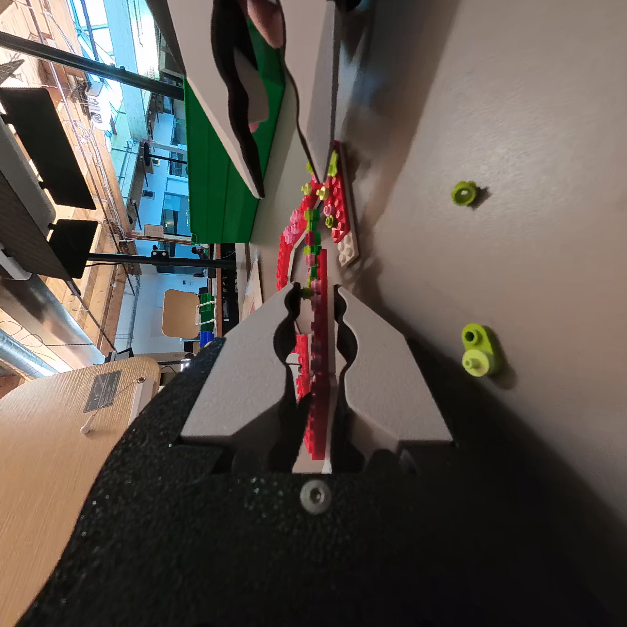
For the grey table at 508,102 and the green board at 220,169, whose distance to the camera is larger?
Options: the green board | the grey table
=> the green board
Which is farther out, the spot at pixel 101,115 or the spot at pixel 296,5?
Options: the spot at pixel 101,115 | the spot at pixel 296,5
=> the spot at pixel 101,115
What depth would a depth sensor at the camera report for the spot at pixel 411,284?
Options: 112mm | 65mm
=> 112mm
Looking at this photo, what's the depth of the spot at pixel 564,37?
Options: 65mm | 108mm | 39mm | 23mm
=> 65mm
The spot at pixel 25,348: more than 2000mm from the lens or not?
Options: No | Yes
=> Yes
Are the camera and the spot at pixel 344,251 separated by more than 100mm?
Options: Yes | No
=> Yes
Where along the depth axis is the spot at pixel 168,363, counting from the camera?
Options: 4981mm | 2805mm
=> 2805mm
